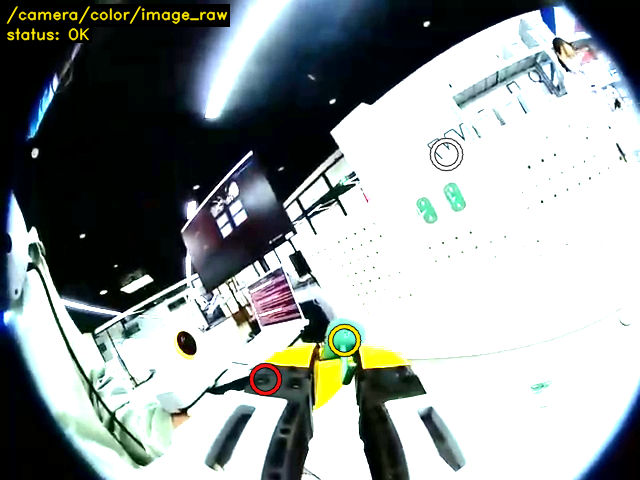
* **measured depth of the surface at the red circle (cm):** 6
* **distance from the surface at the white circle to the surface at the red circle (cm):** 282
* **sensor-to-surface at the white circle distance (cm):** 218
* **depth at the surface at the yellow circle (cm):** 12
